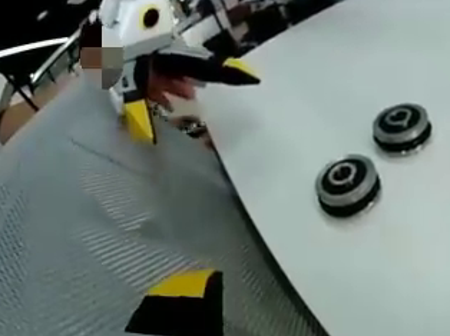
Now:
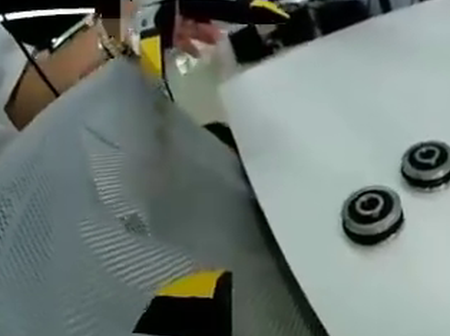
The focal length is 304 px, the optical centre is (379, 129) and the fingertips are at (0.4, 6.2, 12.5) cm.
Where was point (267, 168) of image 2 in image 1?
[243, 157]
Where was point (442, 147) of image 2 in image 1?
[413, 109]
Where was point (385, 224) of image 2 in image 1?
[360, 192]
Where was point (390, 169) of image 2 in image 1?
[362, 139]
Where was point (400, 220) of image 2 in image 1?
[376, 187]
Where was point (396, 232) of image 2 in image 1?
[373, 200]
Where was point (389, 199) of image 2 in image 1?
[362, 166]
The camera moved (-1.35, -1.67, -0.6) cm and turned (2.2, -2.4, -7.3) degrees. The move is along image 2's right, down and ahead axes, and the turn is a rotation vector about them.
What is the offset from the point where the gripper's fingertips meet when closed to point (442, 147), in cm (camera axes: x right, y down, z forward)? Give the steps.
Same point in image 1: (413, 109)
Lens distortion: small
Corrected for the turn = (413, 109) rotated by (-2.2, 2.4, 7.3) degrees = (427, 126)
Shift in y = 126 − 147 = -21 px
Pixels from centre = 126 − 129 = -3 px
Depth = (focal length × move down − pixels from centre × move ahead) ÷ shift = (304 × (-1.67) − (-3) × (-0.6)) ÷ (-21) = (-507.68 − 1.8) ÷ (-21) = -509.48 ÷ (-21) = 24.3 cm
Right of the camera = (x − centre x) × depth ÷ focal length = (442 − 379) × 24.3 ÷ 304 = 5.0 cm
Down from the camera = (y − centre y) × depth ÷ focal length = (147 − 129) × 24.3 ÷ 304 = 1.4 cm
Offset = (right, down, depth) − fingertips = (5.0, 1.4, 24.3) − (0.4, 6.2, 12.5) = (4.6, -4.8, 11.8) cm
Between the fingers? no
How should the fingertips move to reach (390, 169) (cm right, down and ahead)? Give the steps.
Same point in image 1: (362, 139)
Lens distortion: small
Corrected for the turn = (362, 139) rotated by (-2.2, 2.4, 7.3) degrees = (373, 149)
Shift in y = 149 − 169 = -20 px
Pixels from centre = 149 − 129 = 20 px
Depth = (focal length × move down − pixels from centre × move ahead) ÷ shift = (304 × (-1.67) − 20 × (-0.6)) ÷ (-20) = (-507.68 − (-12)) ÷ (-20) = -495.68 ÷ (-20) = 24.8 cm
Right of the camera = (x − centre x) × depth ÷ focal length = (390 − 379) × 24.8 ÷ 304 = 0.9 cm
Down from the camera = (y − centre y) × depth ÷ focal length = (169 − 129) × 24.8 ÷ 304 = 3.3 cm
Offset = (right, down, depth) − fingertips = (0.9, 3.3, 24.8) − (0.4, 6.2, 12.5) = (0.5, -2.9, 12.3) cm
Between the fingers? no
